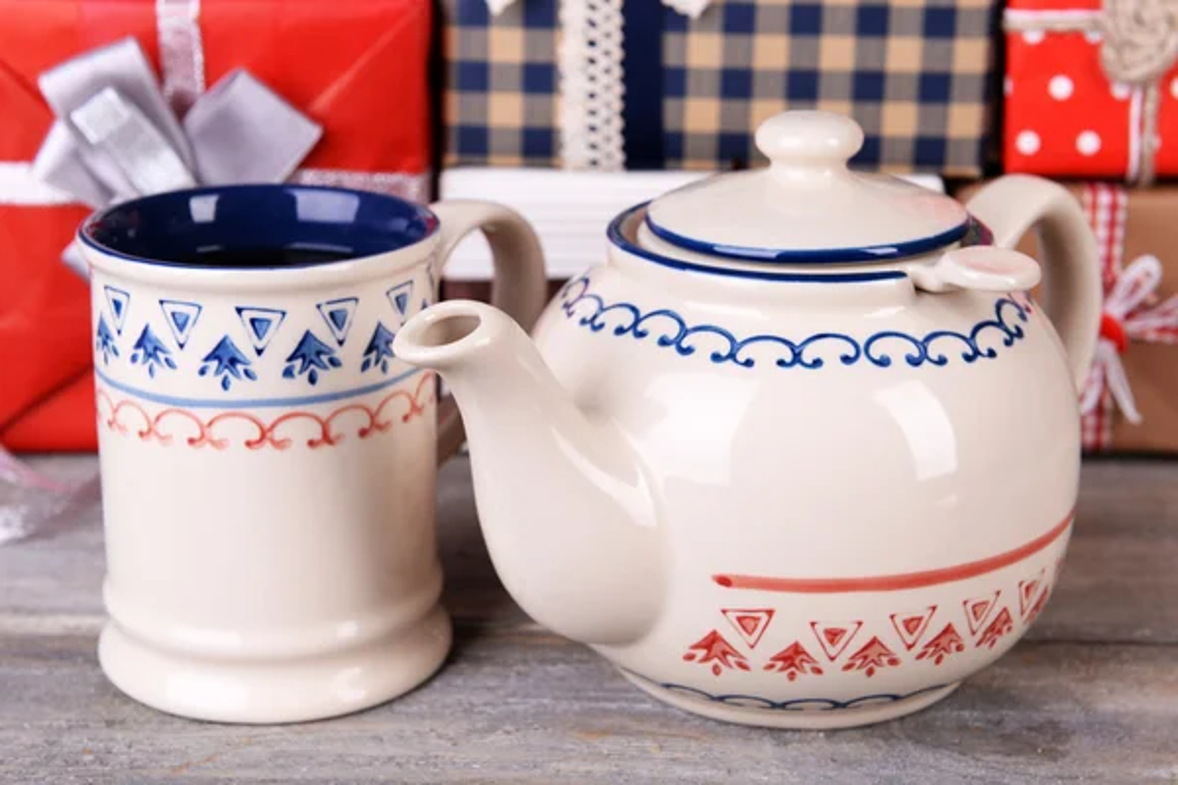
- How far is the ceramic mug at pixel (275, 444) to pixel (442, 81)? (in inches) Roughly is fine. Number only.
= 8
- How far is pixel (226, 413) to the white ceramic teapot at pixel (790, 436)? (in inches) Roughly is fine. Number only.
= 6
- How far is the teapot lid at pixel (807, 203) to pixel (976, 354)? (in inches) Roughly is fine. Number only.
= 2
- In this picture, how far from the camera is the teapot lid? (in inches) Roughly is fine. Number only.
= 24
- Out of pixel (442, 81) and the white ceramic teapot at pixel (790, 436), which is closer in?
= white ceramic teapot at pixel (790, 436)
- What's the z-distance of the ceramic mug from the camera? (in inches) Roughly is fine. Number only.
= 24
